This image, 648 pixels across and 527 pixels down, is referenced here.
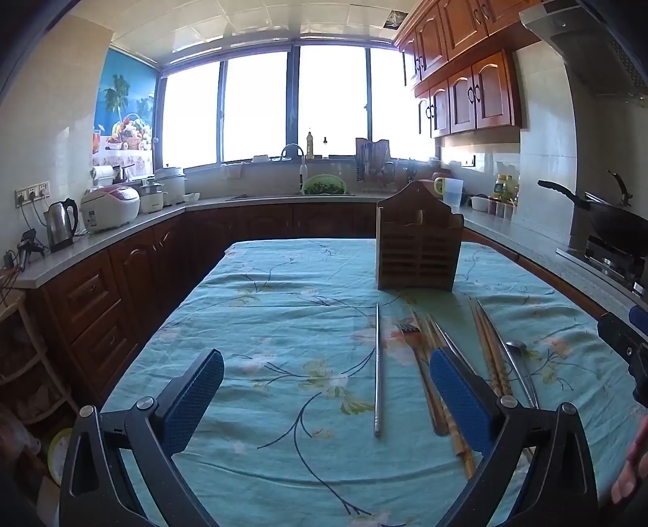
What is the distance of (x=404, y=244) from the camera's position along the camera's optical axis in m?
0.426

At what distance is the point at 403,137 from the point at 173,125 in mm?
2127

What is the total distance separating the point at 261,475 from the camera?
0.484ft

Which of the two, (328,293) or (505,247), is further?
(505,247)

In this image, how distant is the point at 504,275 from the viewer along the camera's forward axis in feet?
1.690

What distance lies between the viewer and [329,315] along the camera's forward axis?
1.225ft

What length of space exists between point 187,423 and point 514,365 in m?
0.348

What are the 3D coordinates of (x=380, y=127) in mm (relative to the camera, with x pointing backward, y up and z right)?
(-1958, 1365, 480)

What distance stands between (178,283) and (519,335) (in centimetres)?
165.5

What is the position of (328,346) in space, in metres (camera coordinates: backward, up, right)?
(-0.308, -0.087, 0.001)

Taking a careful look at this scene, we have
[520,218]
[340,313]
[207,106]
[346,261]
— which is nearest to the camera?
[340,313]

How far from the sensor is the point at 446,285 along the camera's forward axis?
44.7 centimetres

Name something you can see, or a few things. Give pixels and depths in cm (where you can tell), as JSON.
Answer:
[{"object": "teal floral cloth", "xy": [283, 324], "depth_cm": 35.0}, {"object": "brown wooden utensil holder", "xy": [419, 243], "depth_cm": 42.0}, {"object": "rice cooker", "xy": [109, 206]}, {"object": "long metal spoon", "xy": [516, 346], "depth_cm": 27.5}, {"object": "kettle", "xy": [60, 221]}, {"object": "fork", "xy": [409, 326], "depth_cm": 34.6}]

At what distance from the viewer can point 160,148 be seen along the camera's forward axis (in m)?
1.648

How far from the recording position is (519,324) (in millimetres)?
325

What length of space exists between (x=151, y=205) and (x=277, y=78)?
1.507 meters

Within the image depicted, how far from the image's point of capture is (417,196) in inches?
17.67

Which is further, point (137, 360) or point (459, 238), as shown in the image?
point (459, 238)
